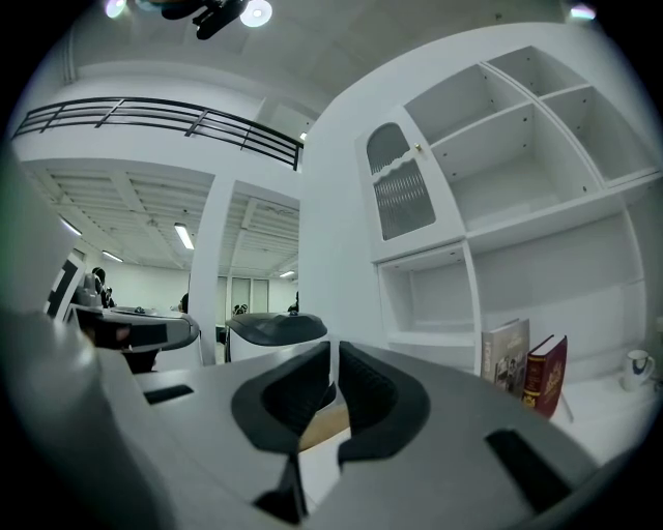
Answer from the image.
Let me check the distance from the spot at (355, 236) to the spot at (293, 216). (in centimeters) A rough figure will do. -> It comes to 195 cm.
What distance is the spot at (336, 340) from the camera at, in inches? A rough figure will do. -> Approximately 42 in.
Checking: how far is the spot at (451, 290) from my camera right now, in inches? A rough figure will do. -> I'd say 21 in.
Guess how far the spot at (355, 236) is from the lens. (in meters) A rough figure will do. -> It's about 1.01 m away.
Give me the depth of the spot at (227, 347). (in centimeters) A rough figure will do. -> The spot at (227, 347) sits about 70 cm away.
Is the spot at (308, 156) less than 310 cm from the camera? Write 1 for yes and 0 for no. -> 1
